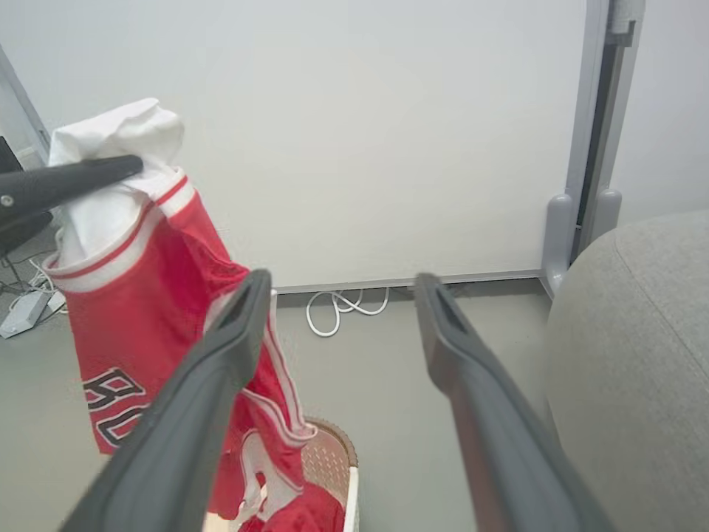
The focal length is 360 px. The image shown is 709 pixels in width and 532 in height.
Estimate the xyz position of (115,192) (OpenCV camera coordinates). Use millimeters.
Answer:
(-123, -38, 180)

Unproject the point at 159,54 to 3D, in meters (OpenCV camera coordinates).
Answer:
(-0.321, -0.349, 0.572)

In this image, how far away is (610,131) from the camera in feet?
1.88

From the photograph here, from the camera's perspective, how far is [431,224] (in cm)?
70.4

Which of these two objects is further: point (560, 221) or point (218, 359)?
point (560, 221)

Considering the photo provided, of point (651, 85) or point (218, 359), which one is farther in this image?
point (651, 85)

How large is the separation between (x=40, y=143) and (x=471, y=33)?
824 millimetres

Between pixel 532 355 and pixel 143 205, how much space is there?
0.68m

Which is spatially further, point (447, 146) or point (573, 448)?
point (447, 146)

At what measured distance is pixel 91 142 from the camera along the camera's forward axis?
0.17 metres

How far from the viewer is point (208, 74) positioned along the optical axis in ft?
1.92

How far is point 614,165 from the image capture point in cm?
60.4

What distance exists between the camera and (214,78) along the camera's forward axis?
0.59m

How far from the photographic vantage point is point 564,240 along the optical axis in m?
0.69

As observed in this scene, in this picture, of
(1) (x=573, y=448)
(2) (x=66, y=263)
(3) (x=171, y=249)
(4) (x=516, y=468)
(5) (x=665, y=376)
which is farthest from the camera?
(1) (x=573, y=448)

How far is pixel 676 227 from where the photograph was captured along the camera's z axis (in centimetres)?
34.2

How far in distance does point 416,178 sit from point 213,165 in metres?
0.38

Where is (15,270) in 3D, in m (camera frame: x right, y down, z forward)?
(-1.345, 0.017, 1.350)

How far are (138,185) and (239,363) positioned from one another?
14.8cm

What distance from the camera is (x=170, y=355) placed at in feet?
0.65

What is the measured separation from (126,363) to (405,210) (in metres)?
0.57

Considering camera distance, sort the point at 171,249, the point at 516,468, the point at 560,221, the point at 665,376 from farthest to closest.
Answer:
the point at 560,221, the point at 665,376, the point at 171,249, the point at 516,468

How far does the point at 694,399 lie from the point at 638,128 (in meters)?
0.51
